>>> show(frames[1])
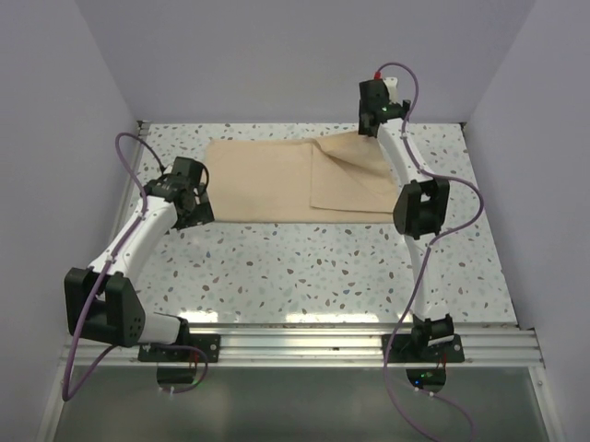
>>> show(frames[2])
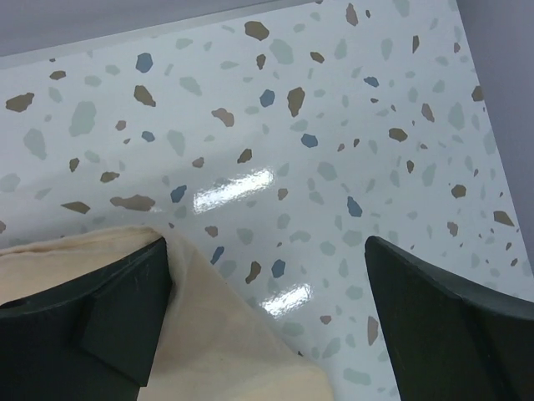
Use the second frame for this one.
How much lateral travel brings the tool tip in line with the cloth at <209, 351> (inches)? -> Left by 1.9 inches
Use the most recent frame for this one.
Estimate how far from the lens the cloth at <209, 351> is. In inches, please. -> Roughly 9.9 inches
